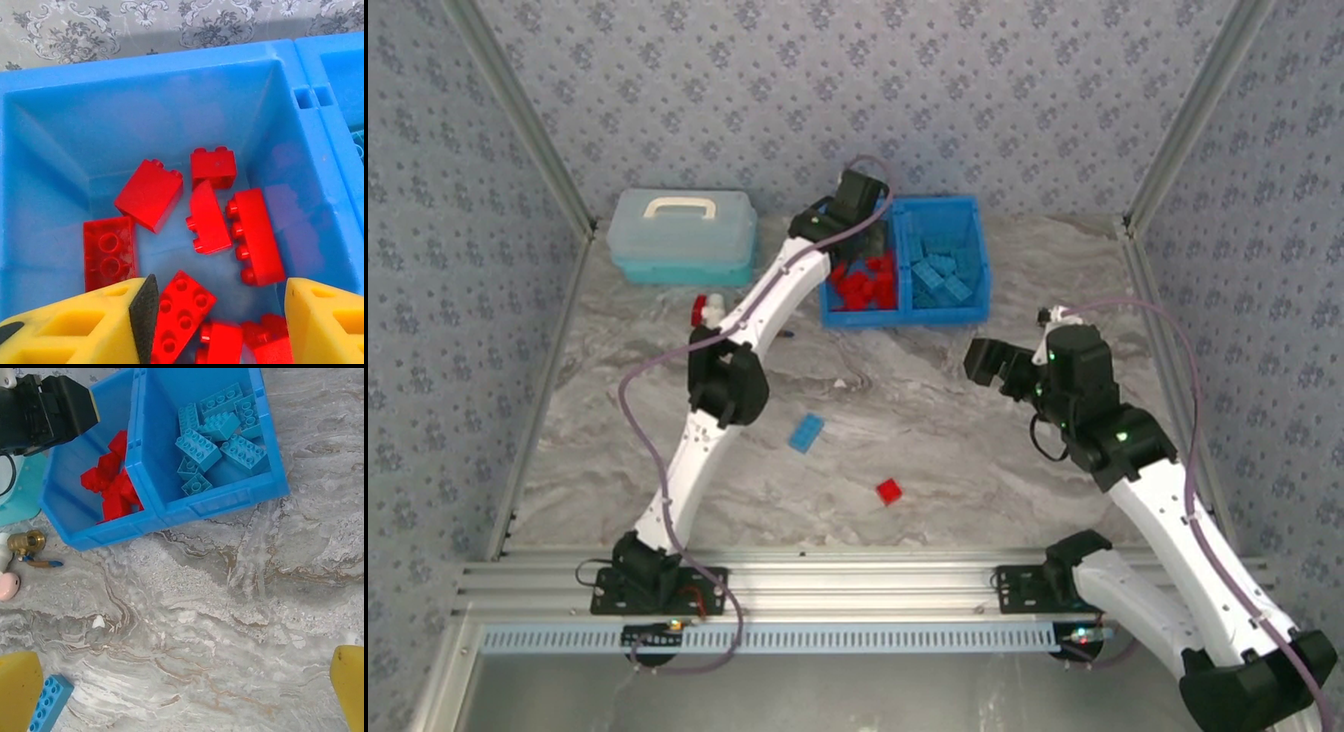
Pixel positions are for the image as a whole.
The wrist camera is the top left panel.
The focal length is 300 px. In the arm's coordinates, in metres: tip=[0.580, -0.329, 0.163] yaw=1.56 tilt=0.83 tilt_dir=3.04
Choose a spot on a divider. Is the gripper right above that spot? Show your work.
Divider: at (310, 98)
Spot straight below the gripper: (202, 298)
Error right in the image ~ 0.046 m
Error up in the image ~ 0.090 m
Image right, in the arm's axes = (cos(yaw), sin(yaw)) = (cos(1.56), sin(1.56)) = (0.011, 1.000)
Image up, in the arm's axes = (-sin(yaw), cos(yaw)) = (-1.000, 0.011)
Move = error right * image right + error up * image up = 0.046 * (0.011, 1.000) + 0.090 * (-1.000, 0.011) = (-0.089, 0.047) m
New position = tip + move = (0.580, -0.329) + (-0.089, 0.047) = (0.491, -0.282) m
Length of the move = sqrt((-0.089)**2 + 0.047**2) = 0.101 m
Lined up (within 0.02 m)? 0.101 >= 0.02, so no
